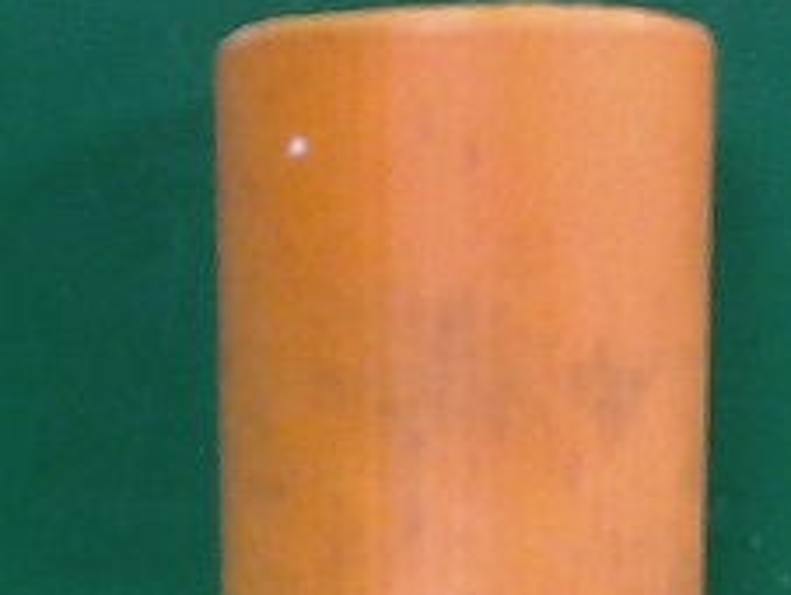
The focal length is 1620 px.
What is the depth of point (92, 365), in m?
0.172
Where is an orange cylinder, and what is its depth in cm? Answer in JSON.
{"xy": [463, 187], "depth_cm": 13.1}
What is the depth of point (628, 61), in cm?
13.4
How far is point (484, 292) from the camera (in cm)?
13.2
